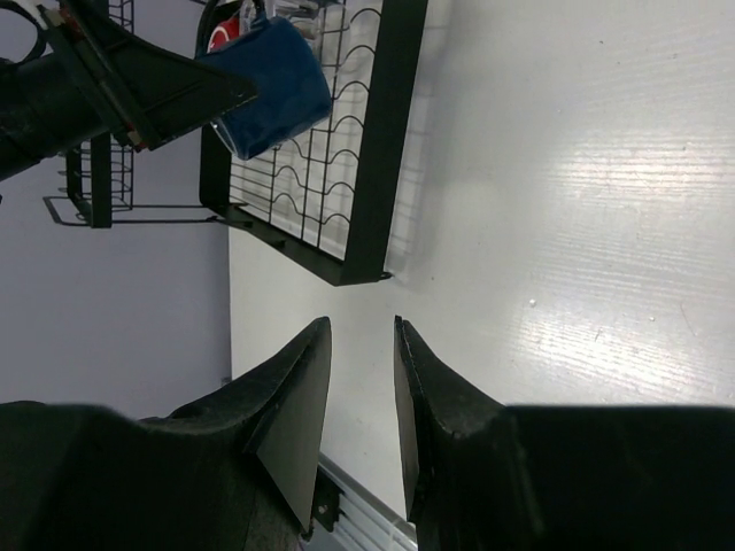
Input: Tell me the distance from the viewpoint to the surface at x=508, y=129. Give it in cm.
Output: Estimated at 36.3 centimetres.
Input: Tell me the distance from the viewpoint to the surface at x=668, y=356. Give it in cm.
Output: The camera is 28.8 centimetres from the surface at x=668, y=356.
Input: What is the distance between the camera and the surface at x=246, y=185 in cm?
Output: It's 69.3 centimetres away.
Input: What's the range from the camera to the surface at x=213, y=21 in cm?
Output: 62.3 centimetres or so.
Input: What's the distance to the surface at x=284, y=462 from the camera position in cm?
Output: Roughly 8.0 centimetres from the viewpoint.
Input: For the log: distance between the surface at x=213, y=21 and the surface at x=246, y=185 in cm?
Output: Somewhere around 23.0 centimetres.
